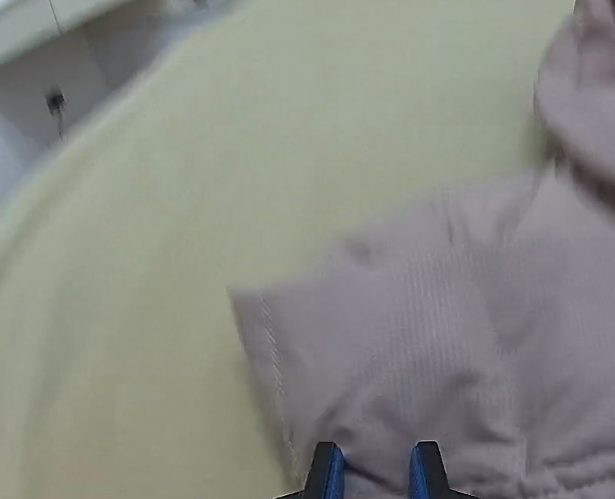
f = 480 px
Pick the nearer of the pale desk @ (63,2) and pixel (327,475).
pixel (327,475)
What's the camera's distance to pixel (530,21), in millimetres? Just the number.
400
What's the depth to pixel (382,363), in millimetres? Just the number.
129
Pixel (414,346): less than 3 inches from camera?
no
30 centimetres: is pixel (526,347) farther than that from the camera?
no
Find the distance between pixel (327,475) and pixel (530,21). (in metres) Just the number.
0.467
